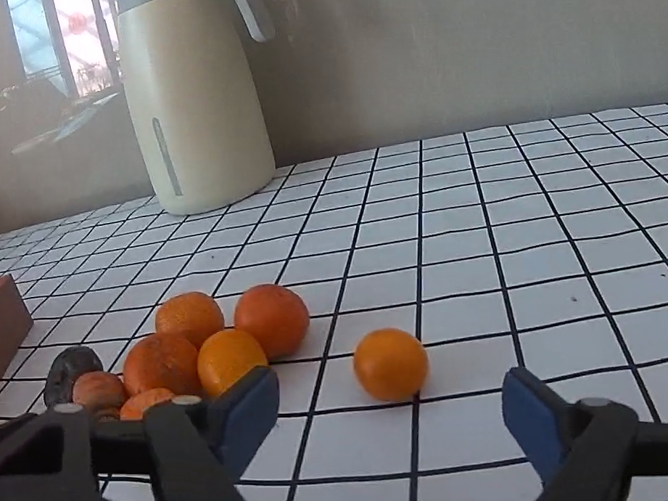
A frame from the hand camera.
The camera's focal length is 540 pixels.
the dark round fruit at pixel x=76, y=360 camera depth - 25 cm
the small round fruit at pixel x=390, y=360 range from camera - 22 cm
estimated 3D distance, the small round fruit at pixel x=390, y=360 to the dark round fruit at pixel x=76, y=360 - 17 cm
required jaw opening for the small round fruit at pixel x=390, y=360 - 3 cm
